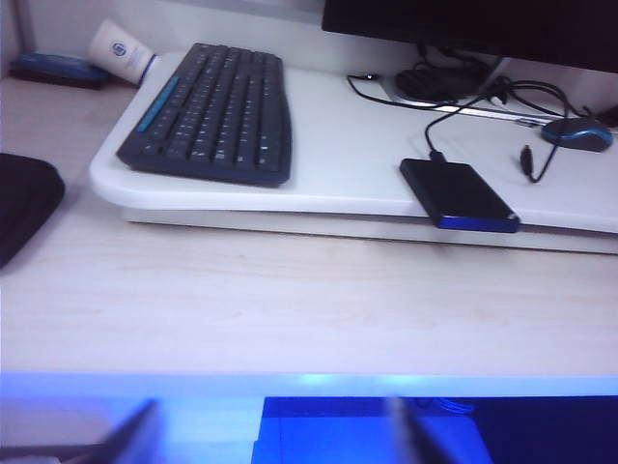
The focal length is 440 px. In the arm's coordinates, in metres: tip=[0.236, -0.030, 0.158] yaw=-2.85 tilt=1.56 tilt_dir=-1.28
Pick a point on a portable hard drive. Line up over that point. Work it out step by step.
Portable hard drive: at (459, 193)
Going straight down, the gripper lands: below the image
Offset right in the image ≈ 0.157 m
Offset up in the image ≈ 0.331 m
Image right, in the arm's axes = (cos(yaw), sin(yaw)) = (cos(-2.85), sin(-2.85)) = (-0.958, -0.287)
Image up, in the arm's axes = (-sin(yaw), cos(yaw)) = (0.287, -0.958)
Move = offset right × image right + offset up × image up = 0.157 × (-0.958, -0.287) + 0.331 × (0.287, -0.958) = (-0.055, -0.362) m
Goal = tip + move = (0.236, -0.030) + (-0.055, -0.362) = (0.181, -0.392) m
Distance to move = √((-0.055)² + (-0.362)²) = 0.366 m
Lined up to begin with (within 0.02 m)? 0.366 ≥ 0.02, so no
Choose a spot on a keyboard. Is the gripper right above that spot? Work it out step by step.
Keyboard: at (213, 116)
Going straight down, the gripper lands: below the image
Offset right in the image ≈ -0.102 m
Offset up in the image ≈ 0.421 m
Image right, in the arm's axes = (cos(yaw), sin(yaw)) = (cos(-2.85), sin(-2.85)) = (-0.958, -0.287)
Image up, in the arm's axes = (-sin(yaw), cos(yaw)) = (0.287, -0.958)
Move = offset right × image right + offset up × image up = -0.102 × (-0.958, -0.287) + 0.421 × (0.287, -0.958) = (0.219, -0.374) m
Goal = tip + move = (0.236, -0.030) + (0.219, -0.374) = (0.455, -0.404) m
Distance to move = √(0.219² + (-0.374)²) = 0.433 m
Lined up (within 0.02 m)? 0.433 ≥ 0.02, so no
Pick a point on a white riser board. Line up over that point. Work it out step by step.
White riser board: at (338, 156)
Going straight down, the gripper lands: below the image
Offset right in the image ≈ 0.041 m
Offset up in the image ≈ 0.411 m
Image right, in the arm's axes = (cos(yaw), sin(yaw)) = (cos(-2.85), sin(-2.85)) = (-0.958, -0.287)
Image up, in the arm's axes = (-sin(yaw), cos(yaw)) = (0.287, -0.958)
Move = offset right × image right + offset up × image up = 0.041 × (-0.958, -0.287) + 0.411 × (0.287, -0.958) = (0.079, -0.406) m
Goal = tip + move = (0.236, -0.030) + (0.079, -0.406) = (0.315, -0.436) m
Distance to move = √(0.079² + (-0.406)²) = 0.414 m
Lined up to begin with (within 0.02 m)? 0.414 ≥ 0.02, so no
